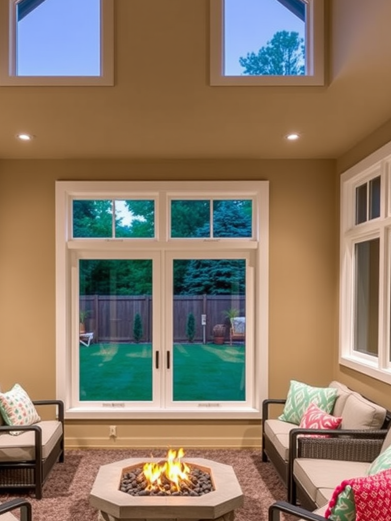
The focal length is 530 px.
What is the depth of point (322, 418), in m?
4.371
